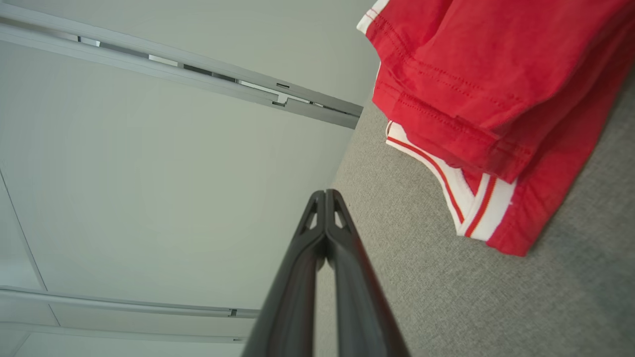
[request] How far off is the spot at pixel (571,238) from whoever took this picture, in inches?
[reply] 4.4 in or so.
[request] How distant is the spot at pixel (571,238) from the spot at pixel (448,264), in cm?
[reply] Straight line: 7.3 cm.
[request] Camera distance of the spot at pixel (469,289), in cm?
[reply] 15.3 cm, roughly.
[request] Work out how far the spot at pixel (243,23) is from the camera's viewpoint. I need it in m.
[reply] 0.526 m or so.
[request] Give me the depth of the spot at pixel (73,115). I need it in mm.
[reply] The spot at pixel (73,115) sits about 543 mm away.
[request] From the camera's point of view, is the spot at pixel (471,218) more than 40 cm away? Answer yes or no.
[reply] no
